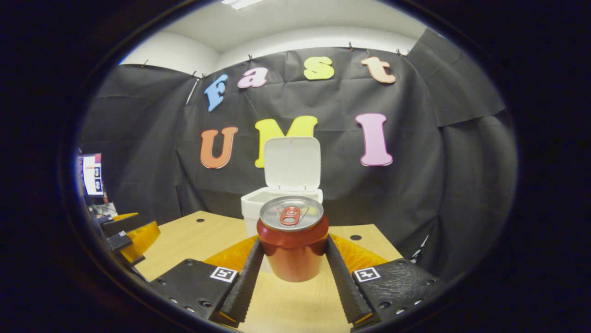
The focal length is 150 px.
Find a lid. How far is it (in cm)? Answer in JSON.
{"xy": [292, 151], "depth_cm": 48.5}
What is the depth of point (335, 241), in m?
0.120
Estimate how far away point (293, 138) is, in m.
0.477
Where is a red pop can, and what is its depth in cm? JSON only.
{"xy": [292, 225], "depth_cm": 10.3}
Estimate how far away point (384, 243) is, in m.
0.492
